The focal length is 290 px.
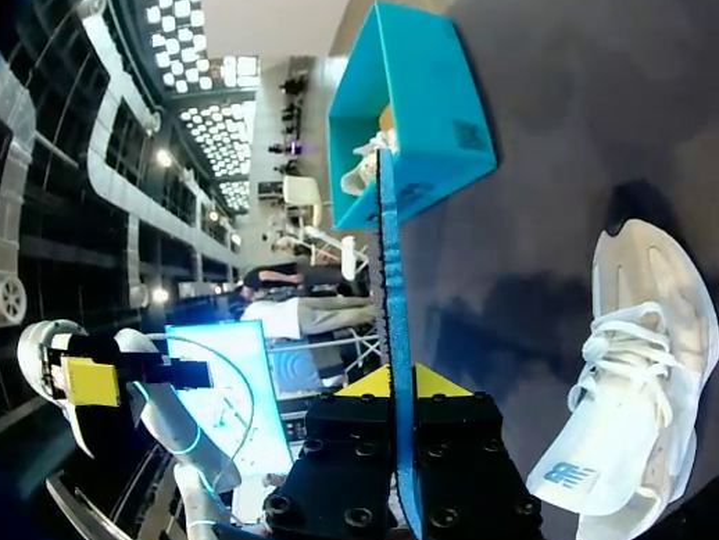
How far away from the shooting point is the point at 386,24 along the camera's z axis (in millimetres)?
304

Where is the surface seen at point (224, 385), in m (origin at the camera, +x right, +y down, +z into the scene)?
(-0.834, 0.685, 1.531)

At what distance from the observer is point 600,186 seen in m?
0.19

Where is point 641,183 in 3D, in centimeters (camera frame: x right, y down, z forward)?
(23.3, -7.2, 15.0)

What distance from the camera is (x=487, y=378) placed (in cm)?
39.3

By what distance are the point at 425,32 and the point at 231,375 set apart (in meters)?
1.79

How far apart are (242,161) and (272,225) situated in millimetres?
2082

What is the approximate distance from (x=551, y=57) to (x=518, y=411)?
1.489ft

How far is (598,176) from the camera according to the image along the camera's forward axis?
0.634 ft

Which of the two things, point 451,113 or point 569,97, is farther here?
point 451,113

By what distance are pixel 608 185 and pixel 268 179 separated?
803.4 centimetres

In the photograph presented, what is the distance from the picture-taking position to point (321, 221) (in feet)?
9.93

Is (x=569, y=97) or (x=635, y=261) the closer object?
(x=635, y=261)

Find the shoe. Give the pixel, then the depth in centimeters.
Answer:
[636,361], 10.7 centimeters

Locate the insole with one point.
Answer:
[393,278]

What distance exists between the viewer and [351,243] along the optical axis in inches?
98.58

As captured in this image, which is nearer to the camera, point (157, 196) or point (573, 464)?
point (573, 464)

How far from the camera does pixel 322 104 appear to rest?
5288 mm

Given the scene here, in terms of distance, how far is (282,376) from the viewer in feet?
9.95
